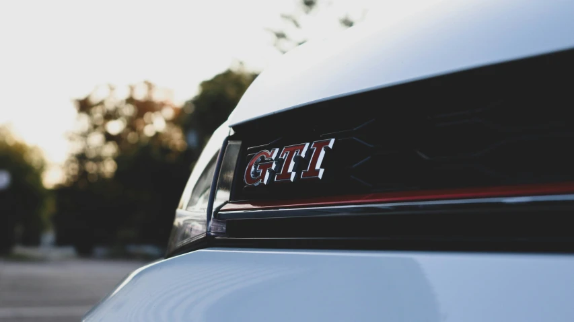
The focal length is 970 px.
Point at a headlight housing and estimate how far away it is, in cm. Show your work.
Location: (204, 192)
Endpoints: (171, 254), (227, 124)
Size in the image = √((227 - 171)² + (254 - 124)²) = 142 px
Real size ≈ 16.7 cm
Depth = focal length × real size / size in the image = 970 × 16.7 / 142 = 114.1 cm
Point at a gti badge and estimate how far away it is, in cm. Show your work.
Location: (287, 163)
Endpoints: (243, 176), (332, 148)
Size in the image = √((332 - 243)² + (176 - 148)²) = 93 px
Real size ≈ 9.7 cm
Depth = focal length × real size / size in the image = 970 × 9.7 / 93 = 101.2 cm
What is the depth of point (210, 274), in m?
1.01
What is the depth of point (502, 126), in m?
0.87
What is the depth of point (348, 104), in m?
0.98
